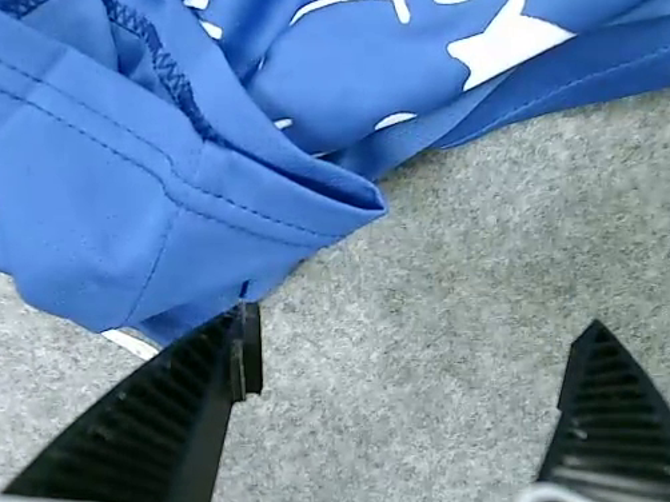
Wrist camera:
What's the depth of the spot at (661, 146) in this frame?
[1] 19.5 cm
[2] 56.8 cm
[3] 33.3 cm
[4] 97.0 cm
[1]
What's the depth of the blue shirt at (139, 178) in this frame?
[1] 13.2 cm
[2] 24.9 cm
[1]
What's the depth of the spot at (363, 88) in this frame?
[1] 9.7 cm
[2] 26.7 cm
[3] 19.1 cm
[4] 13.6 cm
[4]
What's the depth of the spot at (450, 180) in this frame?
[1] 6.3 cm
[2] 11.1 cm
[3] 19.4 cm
[3]
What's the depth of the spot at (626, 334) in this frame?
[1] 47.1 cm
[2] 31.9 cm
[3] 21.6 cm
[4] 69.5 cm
[3]
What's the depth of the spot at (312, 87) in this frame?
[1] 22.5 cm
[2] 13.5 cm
[2]
